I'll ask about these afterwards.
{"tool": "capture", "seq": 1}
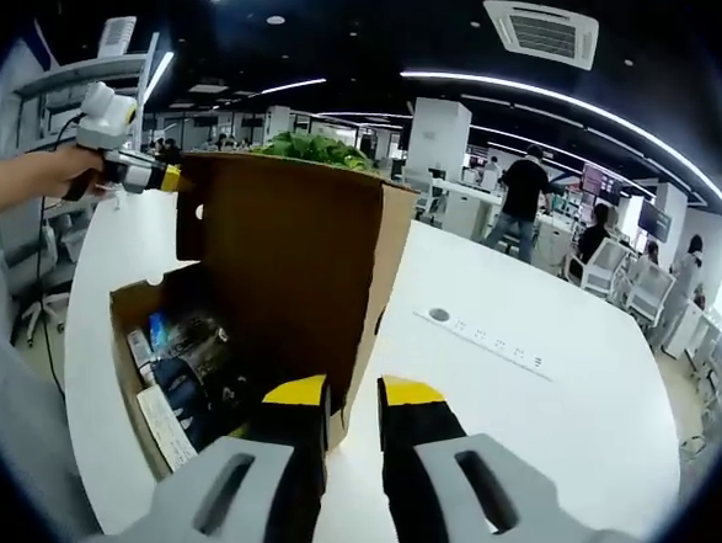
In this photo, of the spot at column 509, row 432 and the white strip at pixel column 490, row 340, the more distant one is the white strip at pixel column 490, row 340.
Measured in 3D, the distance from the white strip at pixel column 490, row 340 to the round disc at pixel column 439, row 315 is 10.7cm.
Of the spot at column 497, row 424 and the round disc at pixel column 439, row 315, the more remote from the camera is the round disc at pixel column 439, row 315.
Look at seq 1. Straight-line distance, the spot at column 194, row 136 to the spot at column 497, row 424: 738.2cm.
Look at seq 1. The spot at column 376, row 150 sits 577.2cm from the camera.
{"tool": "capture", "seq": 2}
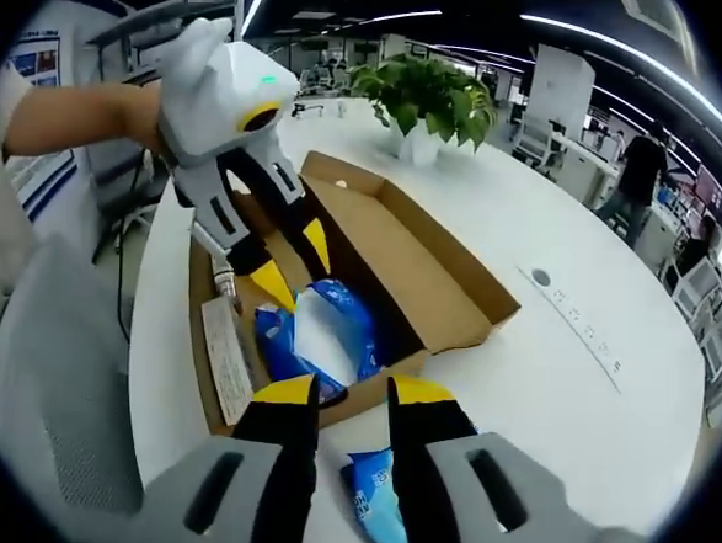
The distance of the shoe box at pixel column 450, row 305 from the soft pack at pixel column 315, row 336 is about 13.8cm.
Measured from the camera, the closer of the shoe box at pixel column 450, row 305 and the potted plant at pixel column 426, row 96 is the shoe box.
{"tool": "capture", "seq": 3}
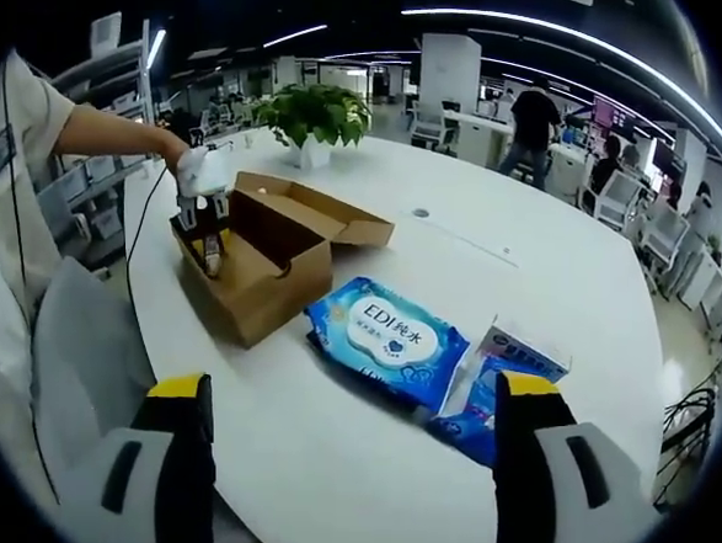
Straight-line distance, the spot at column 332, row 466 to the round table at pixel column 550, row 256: 57.1cm.
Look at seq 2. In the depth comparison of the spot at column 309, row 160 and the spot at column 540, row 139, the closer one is the spot at column 309, row 160.
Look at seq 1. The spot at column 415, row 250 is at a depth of 75.3cm.
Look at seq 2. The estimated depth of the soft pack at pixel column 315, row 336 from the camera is 20.8cm.
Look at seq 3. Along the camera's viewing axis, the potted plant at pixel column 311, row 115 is 65.7cm out.
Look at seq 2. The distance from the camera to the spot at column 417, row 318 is 19.5cm.
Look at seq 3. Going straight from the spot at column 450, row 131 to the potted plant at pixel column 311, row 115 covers 287.4cm.
